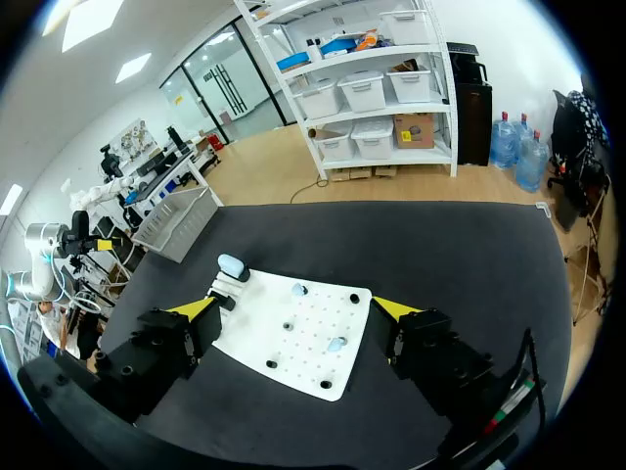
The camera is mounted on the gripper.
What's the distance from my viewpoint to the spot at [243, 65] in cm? 269.0
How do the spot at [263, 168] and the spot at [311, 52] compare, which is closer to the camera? spot at [311, 52]
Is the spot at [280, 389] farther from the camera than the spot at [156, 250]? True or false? false
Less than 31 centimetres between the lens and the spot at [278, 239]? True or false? false
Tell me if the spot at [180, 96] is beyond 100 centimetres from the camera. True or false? true
